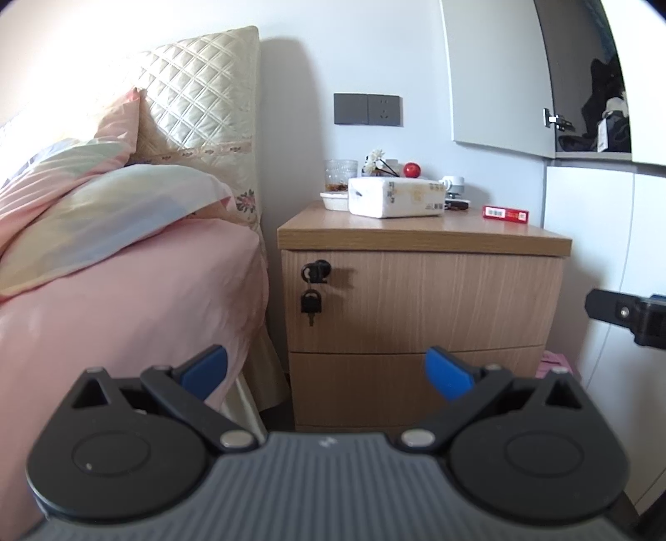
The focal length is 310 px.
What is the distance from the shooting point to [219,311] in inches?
15.67

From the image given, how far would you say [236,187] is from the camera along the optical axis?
670 mm

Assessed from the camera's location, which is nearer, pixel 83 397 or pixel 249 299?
pixel 83 397

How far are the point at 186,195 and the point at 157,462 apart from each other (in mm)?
457

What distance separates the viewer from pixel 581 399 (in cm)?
6.1

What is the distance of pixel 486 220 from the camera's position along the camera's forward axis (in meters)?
0.469

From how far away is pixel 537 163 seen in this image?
2.477 feet

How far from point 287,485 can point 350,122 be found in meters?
0.829

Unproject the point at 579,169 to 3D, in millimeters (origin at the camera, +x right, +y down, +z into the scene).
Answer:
(679, -293, 594)

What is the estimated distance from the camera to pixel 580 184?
60.3 centimetres

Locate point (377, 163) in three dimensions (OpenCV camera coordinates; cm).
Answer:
(11.8, -27.9, 72.1)

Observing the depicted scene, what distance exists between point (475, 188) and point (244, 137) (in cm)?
63.8

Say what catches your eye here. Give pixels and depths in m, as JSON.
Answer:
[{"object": "wooden nightstand", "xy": [425, 237], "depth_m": 0.356}, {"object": "white tissue pack", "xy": [396, 198], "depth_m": 0.437}, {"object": "bed", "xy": [125, 300], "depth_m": 0.245}, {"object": "red box", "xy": [505, 213], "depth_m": 0.482}, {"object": "wardrobe door", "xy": [500, 75], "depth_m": 0.653}, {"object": "small red ball", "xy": [412, 169], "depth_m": 0.505}]

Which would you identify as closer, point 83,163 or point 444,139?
point 83,163

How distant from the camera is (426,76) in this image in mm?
695

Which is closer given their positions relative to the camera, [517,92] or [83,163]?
[83,163]

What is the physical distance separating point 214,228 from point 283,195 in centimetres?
31.2

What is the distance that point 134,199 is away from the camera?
347mm
